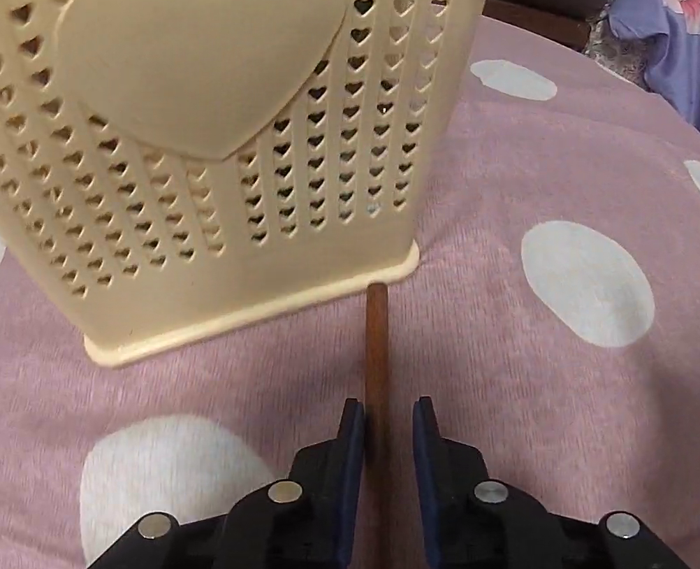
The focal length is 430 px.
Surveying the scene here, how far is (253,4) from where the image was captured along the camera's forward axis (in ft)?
0.216

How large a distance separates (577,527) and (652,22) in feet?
2.078

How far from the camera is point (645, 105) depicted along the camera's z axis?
0.288m

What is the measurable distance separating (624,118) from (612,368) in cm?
23.5

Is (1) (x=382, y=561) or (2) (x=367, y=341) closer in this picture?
(1) (x=382, y=561)

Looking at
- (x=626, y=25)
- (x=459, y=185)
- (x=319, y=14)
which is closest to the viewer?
(x=319, y=14)

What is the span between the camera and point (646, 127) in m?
0.262

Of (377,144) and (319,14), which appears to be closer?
(319,14)

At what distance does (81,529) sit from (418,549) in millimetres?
105

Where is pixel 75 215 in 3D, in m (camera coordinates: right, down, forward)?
(-0.067, -0.017, 0.088)

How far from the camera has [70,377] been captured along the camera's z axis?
130 millimetres

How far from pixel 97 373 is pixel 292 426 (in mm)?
75

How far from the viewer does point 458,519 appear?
0.070m

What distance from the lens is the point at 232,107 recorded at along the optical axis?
0.273ft

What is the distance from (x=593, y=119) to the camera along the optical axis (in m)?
0.255

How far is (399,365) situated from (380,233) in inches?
1.72

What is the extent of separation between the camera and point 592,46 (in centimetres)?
47.4

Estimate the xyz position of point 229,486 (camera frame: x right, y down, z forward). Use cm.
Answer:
(-3.7, 5.9, 11.3)

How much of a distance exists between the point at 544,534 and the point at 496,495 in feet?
0.045

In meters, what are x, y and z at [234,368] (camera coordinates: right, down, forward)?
(-0.038, 0.027, 0.136)

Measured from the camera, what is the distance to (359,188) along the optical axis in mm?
119

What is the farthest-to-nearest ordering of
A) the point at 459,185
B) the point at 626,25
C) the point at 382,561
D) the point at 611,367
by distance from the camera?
the point at 626,25 → the point at 459,185 → the point at 611,367 → the point at 382,561

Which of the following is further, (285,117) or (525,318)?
(525,318)
